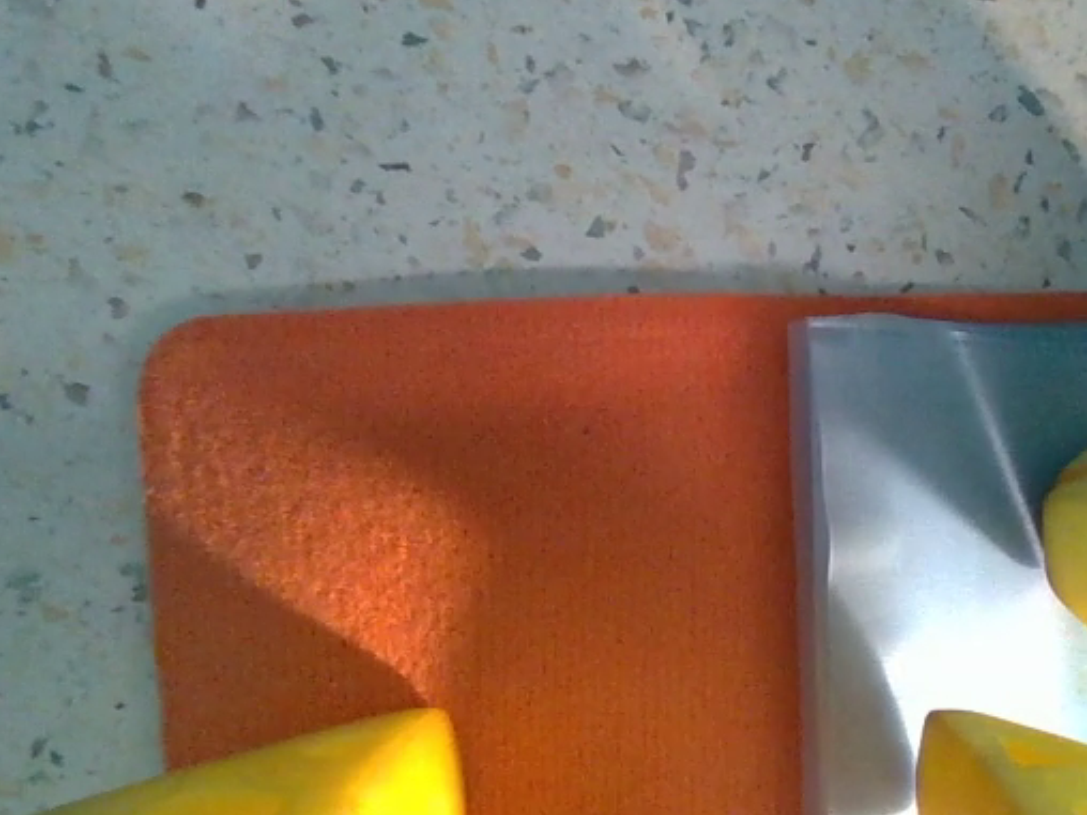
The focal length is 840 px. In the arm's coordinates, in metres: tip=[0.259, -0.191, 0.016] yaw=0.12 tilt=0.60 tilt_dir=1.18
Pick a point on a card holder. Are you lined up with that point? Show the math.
Card holder: at (478, 559)
Going straight down, the gripper lands at: (659, 737)
Error right in the image ≈ -0.022 m
Error up in the image ≈ 0.022 m
Image right, in the arm's axes = (cos(yaw), sin(yaw)) = (cos(0.12), sin(0.12)) = (0.993, 0.120)
Image up, in the arm's axes = (-sin(yaw), cos(yaw)) = (-0.120, 0.993)
Move = error right × image right + error up × image up = -0.022 × (0.993, 0.120) + 0.022 × (-0.120, 0.993) = (-0.024, 0.019) m
Target = tip + move = (0.259, -0.191) + (-0.024, 0.019) = (0.235, -0.172) m
Length of the move = √((-0.024)² + 0.019²) = 0.031 m
Lined up (within 0.02 m)? 0.031 ≥ 0.02, so no
